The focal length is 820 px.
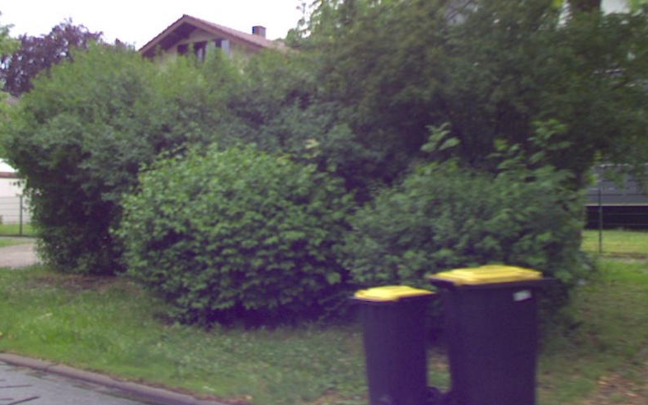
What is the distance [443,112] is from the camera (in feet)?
33.4

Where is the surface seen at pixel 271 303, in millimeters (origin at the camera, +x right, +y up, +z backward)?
(-570, -1040, -8750)

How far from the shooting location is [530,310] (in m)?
5.70

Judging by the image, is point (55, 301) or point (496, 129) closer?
point (496, 129)

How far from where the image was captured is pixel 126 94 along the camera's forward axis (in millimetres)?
12115

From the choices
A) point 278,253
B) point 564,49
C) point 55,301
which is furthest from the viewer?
point 55,301

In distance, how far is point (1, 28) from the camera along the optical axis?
24.1m

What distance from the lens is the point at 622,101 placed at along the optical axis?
9.63m

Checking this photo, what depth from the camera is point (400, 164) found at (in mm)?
9803

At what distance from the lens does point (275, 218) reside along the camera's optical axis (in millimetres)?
8735

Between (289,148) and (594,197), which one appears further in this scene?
(289,148)

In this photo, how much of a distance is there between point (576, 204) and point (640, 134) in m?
2.90

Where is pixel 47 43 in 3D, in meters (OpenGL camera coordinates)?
(-23.66, 13.18, -68.12)

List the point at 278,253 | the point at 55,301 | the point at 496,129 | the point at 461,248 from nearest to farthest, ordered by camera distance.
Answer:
the point at 461,248 → the point at 278,253 → the point at 496,129 → the point at 55,301

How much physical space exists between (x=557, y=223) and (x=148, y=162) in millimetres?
5358

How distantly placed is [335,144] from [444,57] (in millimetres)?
2150

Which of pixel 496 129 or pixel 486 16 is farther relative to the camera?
pixel 496 129

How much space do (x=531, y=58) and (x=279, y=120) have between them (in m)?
2.95

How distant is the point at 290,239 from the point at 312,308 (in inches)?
43.8

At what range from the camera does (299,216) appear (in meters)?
8.68

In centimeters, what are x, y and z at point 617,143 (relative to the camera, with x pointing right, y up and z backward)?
(331, 65, -972)

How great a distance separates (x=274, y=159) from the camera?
9.20 m

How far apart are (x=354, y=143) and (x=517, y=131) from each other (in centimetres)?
238
